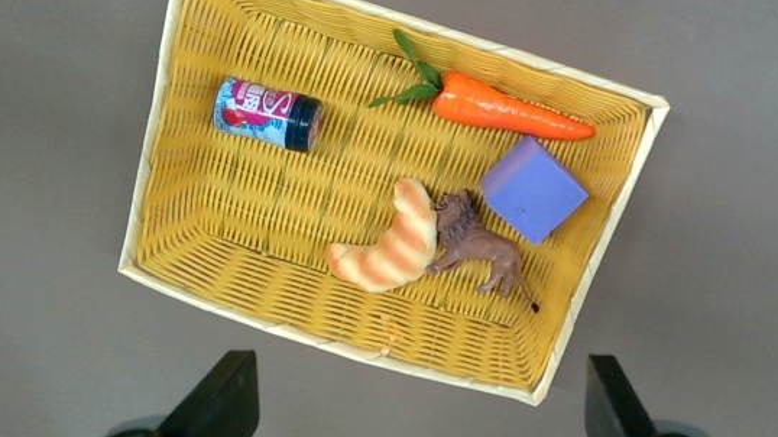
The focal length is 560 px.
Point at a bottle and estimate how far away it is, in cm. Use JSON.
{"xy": [282, 117], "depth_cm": 45.0}
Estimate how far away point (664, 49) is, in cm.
48.9
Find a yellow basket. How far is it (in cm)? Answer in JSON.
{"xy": [234, 214], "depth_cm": 52.2}
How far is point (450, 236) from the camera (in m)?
0.496
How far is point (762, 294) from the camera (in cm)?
54.1
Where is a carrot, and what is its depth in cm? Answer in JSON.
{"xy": [466, 102], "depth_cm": 46.2}
